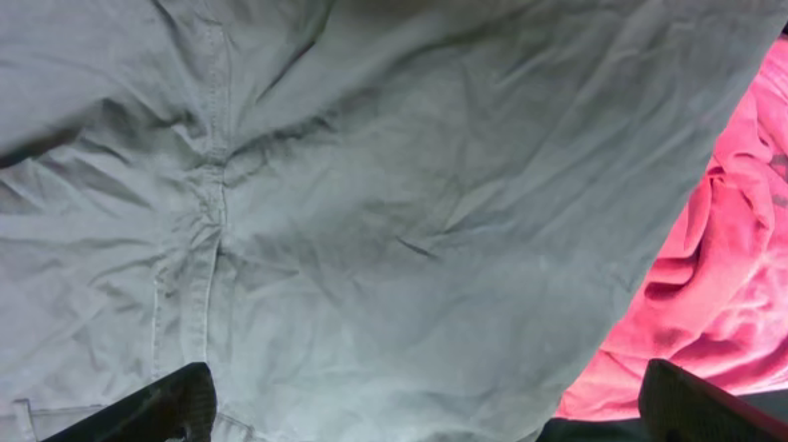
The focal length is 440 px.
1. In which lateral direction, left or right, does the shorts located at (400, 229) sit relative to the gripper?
left
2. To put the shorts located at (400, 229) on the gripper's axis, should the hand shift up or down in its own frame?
down
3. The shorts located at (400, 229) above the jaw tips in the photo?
yes
